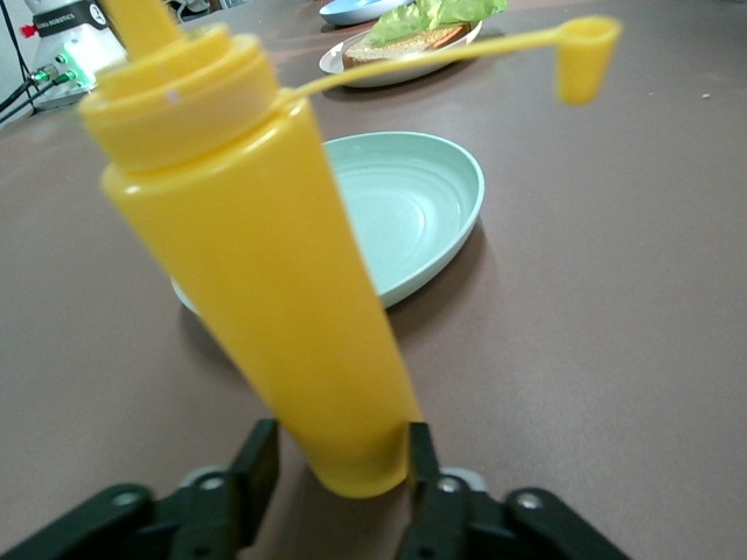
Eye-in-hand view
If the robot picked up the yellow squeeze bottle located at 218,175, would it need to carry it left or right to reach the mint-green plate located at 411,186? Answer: Right.
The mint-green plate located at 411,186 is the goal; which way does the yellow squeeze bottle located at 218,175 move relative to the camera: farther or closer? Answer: Farther.
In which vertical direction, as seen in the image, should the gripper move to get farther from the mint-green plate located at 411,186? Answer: Down.
